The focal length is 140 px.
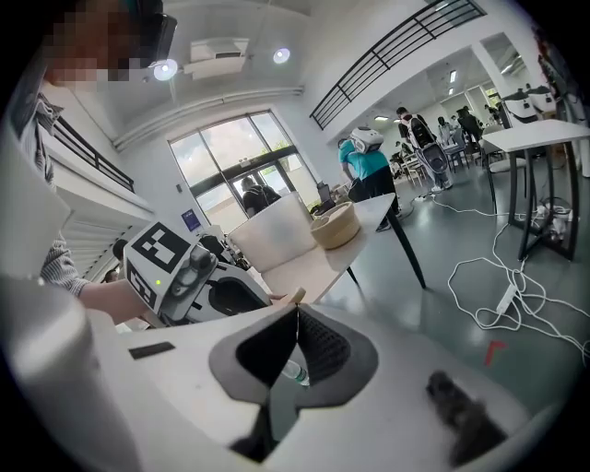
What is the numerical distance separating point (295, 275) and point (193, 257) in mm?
345

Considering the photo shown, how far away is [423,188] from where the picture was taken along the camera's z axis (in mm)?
2215

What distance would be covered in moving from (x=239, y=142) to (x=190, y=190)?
6.811 ft

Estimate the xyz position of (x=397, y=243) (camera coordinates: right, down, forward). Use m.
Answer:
(1.164, 0.110, 1.443)

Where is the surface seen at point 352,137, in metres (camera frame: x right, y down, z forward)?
(0.699, -1.271, 1.543)

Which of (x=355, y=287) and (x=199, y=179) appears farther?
(x=199, y=179)

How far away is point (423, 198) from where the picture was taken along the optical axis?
6.132 ft

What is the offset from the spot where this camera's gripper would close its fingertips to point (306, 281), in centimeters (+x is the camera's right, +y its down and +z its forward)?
(2.7, 7.9, 27.1)

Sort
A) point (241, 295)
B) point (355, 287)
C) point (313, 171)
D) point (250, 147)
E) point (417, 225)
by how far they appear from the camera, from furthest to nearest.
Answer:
point (313, 171), point (250, 147), point (417, 225), point (355, 287), point (241, 295)

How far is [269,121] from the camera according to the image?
13.591ft

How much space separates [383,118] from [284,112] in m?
3.735

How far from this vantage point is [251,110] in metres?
3.646

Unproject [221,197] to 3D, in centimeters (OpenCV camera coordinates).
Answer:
(-206.7, -98.2, 335.8)

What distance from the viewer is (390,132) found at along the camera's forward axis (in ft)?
14.763

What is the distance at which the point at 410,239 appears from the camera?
4.416 feet

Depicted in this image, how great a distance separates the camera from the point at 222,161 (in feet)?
11.108

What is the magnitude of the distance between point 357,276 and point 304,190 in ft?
12.082

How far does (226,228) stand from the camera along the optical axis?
338.5cm

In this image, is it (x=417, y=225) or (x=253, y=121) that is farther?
(x=253, y=121)

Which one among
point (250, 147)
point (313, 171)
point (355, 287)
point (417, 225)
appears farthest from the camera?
point (313, 171)

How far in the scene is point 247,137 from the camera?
3.746 m

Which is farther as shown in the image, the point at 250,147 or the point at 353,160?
the point at 250,147

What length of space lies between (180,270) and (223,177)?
405.7cm

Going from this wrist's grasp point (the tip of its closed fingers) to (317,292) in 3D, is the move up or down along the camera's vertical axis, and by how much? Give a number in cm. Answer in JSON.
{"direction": "down", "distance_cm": 8.2}

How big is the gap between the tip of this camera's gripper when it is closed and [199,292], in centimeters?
12.1

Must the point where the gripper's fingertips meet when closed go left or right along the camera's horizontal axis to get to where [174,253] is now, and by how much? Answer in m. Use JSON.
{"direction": "left", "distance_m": 0.140}

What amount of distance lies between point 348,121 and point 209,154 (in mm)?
4300
